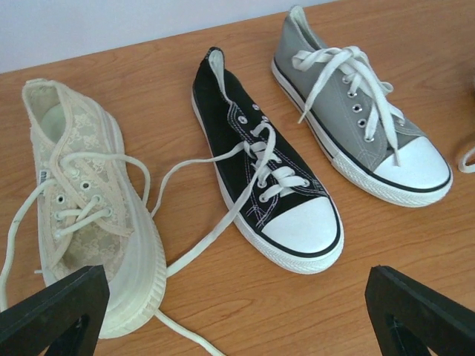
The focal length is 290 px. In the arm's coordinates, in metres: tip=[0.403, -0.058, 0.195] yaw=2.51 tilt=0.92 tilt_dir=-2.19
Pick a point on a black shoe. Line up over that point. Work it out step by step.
Black shoe: at (260, 170)
Going straight down, the gripper lands at: (240, 314)
Gap right in the image ≈ 0.019 m
Gap up in the image ≈ 0.115 m
Image right, in the arm's axes = (cos(yaw), sin(yaw)) = (cos(2.51), sin(2.51)) = (-0.807, 0.590)
Image up, in the arm's axes = (-sin(yaw), cos(yaw)) = (-0.590, -0.807)
Move = gap right * image right + gap up * image up = 0.019 * (-0.807, 0.590) + 0.115 * (-0.590, -0.807) = (-0.083, -0.082) m
New position = tip + move = (0.403, -0.058) + (-0.083, -0.082) = (0.320, -0.140) m
Length of the move = sqrt((-0.083)^2 + (-0.082)^2) = 0.117 m
Already lined up (within 0.02 m)? 0.117 >= 0.02, so no
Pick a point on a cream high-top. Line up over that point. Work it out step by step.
Cream high-top: at (88, 230)
Going straight down, the gripper lands at: (240, 314)
Gap right in the image ≈ -0.126 m
Gap up in the image ≈ 0.060 m
Image right, in the arm's axes = (cos(yaw), sin(yaw)) = (cos(2.51), sin(2.51)) = (-0.807, 0.590)
Image up, in the arm's axes = (-sin(yaw), cos(yaw)) = (-0.590, -0.807)
Move = gap right * image right + gap up * image up = -0.126 * (-0.807, 0.590) + 0.060 * (-0.590, -0.807) = (0.066, -0.123) m
New position = tip + move = (0.403, -0.058) + (0.066, -0.123) = (0.469, -0.181) m
Length of the move = sqrt(0.066^2 + (-0.123)^2) = 0.140 m
Already lined up (within 0.02 m)? 0.140 >= 0.02, so no
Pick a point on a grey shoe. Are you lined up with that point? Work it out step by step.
Grey shoe: at (357, 111)
Going straight down, the gripper lands at: (240, 314)
Gap right in the image ≈ 0.118 m
Gap up in the image ≈ 0.182 m
Image right, in the arm's axes = (cos(yaw), sin(yaw)) = (cos(2.51), sin(2.51)) = (-0.807, 0.590)
Image up, in the arm's axes = (-sin(yaw), cos(yaw)) = (-0.590, -0.807)
Move = gap right * image right + gap up * image up = 0.118 * (-0.807, 0.590) + 0.182 * (-0.590, -0.807) = (-0.203, -0.077) m
New position = tip + move = (0.403, -0.058) + (-0.203, -0.077) = (0.200, -0.135) m
Length of the move = sqrt((-0.203)^2 + (-0.077)^2) = 0.217 m
Lined up (within 0.02 m)? 0.217 >= 0.02, so no
